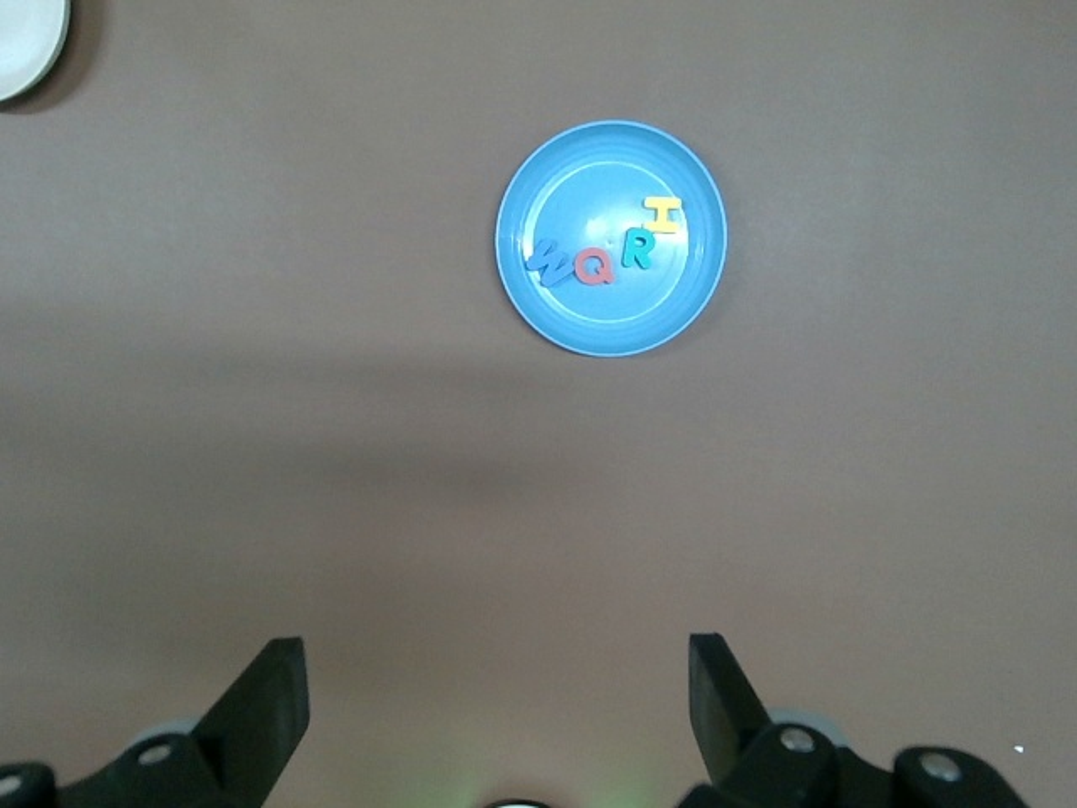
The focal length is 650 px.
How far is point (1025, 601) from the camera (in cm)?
60.8
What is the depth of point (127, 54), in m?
0.586
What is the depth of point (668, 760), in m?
0.666
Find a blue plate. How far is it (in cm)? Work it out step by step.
Pixel: (611, 219)
Endpoints: (528, 321), (694, 156)
Span in the image = sqrt((694 - 528)**2 + (321 - 156)**2) = 234 px
Real span ~ 19.7 cm
Distance = focal length * real span / span in the image = 650 * 19.7 / 234 = 54.7 cm
